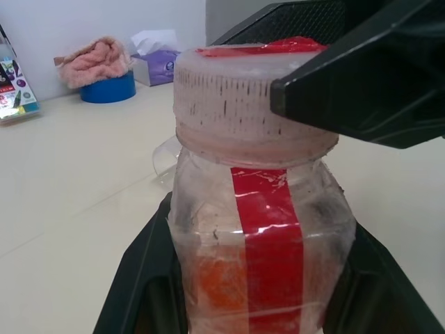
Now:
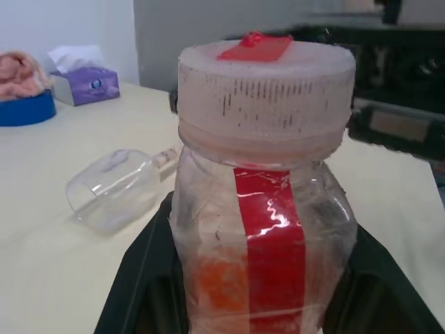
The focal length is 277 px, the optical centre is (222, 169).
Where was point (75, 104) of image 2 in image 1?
[151, 85]
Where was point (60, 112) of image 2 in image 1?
[139, 92]
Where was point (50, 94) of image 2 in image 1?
[132, 75]
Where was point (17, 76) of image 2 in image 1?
[107, 58]
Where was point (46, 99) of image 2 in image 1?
[129, 80]
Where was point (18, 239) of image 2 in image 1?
[113, 194]
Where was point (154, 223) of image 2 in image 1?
on the gripper
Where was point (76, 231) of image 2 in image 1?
[158, 192]
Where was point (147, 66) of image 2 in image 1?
hidden
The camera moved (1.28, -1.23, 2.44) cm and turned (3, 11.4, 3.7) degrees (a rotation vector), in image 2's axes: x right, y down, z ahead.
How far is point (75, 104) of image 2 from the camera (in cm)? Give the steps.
Same point in image 1: (151, 85)
Lens distortion: small
With the camera's turn undone = (151, 85) rotated by (-3, -11.4, -3.7) degrees = (84, 102)
Parallax in x = 84 - 75 = 9 px, too small to triangulate
Depth by eye: about 62.1 cm
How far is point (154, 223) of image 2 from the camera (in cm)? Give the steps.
Same point in image 1: it moves with the camera, so can't triangulate
Depth by eye: about 7.1 cm
